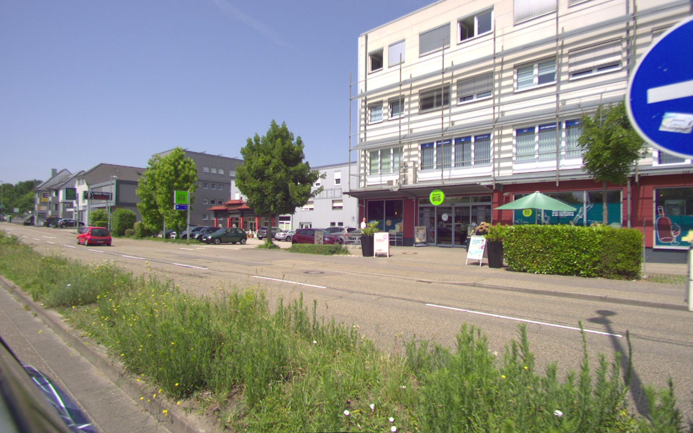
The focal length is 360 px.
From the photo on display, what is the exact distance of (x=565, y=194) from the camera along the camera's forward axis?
2017cm

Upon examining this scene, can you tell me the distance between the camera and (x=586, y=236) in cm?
1078

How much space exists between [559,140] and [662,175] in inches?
155

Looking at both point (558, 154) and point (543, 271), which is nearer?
point (543, 271)

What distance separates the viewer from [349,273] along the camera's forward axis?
13.2 metres

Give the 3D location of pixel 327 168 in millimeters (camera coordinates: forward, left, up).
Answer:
(47197, 1734, 5941)

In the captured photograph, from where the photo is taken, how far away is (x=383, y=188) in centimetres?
2193

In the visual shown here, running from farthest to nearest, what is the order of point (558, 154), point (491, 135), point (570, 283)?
point (491, 135)
point (558, 154)
point (570, 283)

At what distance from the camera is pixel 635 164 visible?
11029 millimetres

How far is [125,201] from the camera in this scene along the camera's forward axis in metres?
53.6

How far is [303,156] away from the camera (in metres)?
21.7

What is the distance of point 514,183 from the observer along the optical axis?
17.9 metres

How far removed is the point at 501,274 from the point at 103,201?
2174 inches

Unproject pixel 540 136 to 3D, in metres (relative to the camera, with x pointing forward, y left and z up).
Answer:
(17.69, -9.80, 3.76)

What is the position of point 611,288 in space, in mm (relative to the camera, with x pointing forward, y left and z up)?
(9107, -6853, -1808)

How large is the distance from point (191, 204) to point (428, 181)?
1981 centimetres

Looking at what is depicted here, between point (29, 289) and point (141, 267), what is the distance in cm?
675

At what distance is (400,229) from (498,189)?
21.4 ft

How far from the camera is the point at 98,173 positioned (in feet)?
233

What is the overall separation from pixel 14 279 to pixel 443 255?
15.2m

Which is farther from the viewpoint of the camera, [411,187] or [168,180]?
[168,180]

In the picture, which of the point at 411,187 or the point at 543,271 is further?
the point at 411,187

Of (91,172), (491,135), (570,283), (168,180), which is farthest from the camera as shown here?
(91,172)
